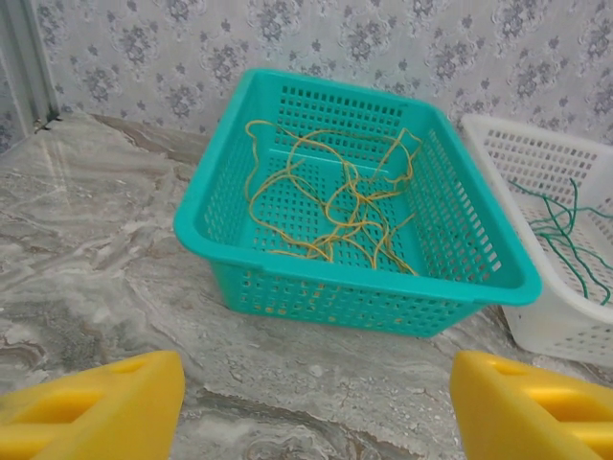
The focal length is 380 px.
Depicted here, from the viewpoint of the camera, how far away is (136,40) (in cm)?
48.3

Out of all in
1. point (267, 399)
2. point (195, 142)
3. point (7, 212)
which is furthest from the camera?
point (195, 142)

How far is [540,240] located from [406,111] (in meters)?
0.246

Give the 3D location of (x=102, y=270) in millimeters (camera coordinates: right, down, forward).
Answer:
(-185, 35, 329)

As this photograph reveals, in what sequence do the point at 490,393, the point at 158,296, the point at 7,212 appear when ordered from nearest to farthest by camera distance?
the point at 490,393, the point at 158,296, the point at 7,212

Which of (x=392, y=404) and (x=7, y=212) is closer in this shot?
(x=392, y=404)

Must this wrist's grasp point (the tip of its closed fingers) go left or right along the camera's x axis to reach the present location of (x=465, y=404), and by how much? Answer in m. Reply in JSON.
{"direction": "right", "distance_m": 0.034}

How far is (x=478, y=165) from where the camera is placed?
41.9cm

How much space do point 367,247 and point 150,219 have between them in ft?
0.759

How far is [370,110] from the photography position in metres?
0.510

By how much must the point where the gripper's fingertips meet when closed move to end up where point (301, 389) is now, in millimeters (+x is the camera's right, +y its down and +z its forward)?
(-9, 85, 191)

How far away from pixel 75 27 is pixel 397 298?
520 mm

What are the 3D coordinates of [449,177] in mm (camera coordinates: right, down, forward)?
(152, -58, 411)

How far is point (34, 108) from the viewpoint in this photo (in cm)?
51.7

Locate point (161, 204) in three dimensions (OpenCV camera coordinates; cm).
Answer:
(-16.4, -2.8, 41.0)

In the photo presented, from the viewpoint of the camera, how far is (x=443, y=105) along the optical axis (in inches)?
20.58

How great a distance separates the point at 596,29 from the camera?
0.455 m

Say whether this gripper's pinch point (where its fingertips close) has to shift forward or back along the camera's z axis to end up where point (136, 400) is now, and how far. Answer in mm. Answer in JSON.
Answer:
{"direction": "back", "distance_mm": 21}

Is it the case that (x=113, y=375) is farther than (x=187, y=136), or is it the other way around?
(x=187, y=136)

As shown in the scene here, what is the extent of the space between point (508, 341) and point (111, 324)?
35.4cm

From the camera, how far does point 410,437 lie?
0.272 meters

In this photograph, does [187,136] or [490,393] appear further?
[187,136]

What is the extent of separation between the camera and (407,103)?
50.4 centimetres

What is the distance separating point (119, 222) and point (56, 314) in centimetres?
11.4

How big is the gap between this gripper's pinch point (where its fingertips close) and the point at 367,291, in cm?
18.2

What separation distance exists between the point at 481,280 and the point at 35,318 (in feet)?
1.163

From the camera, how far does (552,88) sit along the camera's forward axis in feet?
1.646
